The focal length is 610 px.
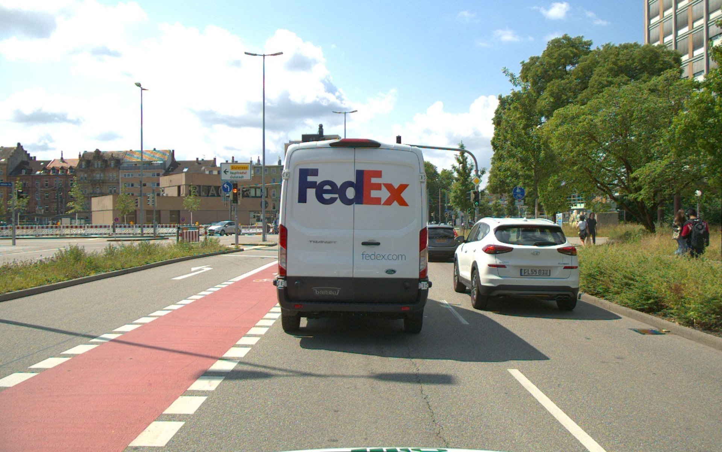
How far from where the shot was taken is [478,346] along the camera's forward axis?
7744mm

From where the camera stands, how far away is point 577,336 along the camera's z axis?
8.42 meters

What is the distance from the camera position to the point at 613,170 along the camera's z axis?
33158mm

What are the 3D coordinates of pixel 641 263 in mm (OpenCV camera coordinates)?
(5067, 719, 11208)

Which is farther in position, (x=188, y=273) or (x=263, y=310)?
(x=188, y=273)

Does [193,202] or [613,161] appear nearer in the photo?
[613,161]

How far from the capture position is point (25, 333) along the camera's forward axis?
8153mm

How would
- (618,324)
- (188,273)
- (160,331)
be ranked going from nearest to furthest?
(160,331)
(618,324)
(188,273)

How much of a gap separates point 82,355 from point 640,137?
1316 inches

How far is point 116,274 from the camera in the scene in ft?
52.3

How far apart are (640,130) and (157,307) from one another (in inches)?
1180

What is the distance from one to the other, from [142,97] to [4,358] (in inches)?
1951

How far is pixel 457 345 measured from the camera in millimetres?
7718

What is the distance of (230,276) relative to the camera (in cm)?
1671

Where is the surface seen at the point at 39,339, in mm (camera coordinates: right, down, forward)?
(-4175, 1419, 7737)

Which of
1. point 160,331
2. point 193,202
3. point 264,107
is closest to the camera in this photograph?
point 160,331

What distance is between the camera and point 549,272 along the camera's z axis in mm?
10551

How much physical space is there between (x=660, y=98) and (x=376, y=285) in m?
27.3

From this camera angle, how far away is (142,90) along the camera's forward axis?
5243cm

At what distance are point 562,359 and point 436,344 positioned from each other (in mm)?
1537

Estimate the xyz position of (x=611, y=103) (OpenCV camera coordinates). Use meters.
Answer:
(12.28, -5.68, 30.52)

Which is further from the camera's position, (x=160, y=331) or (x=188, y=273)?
(x=188, y=273)

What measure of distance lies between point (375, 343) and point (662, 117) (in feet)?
84.7
